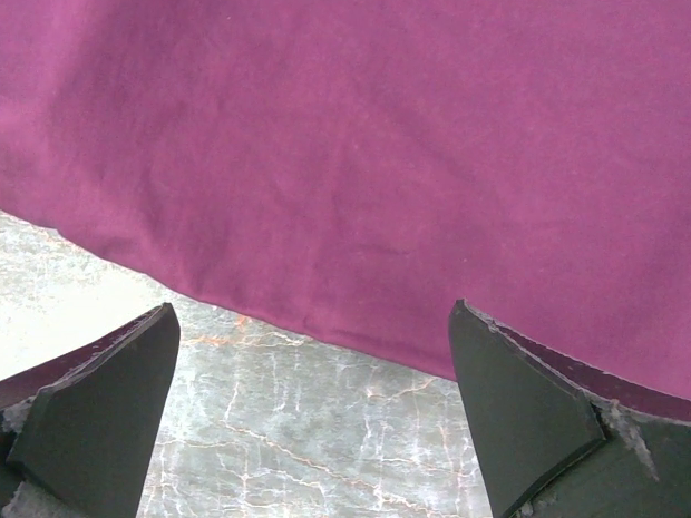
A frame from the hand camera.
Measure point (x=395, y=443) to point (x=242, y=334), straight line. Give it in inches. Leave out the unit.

4.1

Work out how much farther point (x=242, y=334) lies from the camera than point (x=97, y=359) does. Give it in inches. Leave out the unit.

6.9

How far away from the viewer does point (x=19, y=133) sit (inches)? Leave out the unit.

8.6

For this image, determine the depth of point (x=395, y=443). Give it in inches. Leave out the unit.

10.6

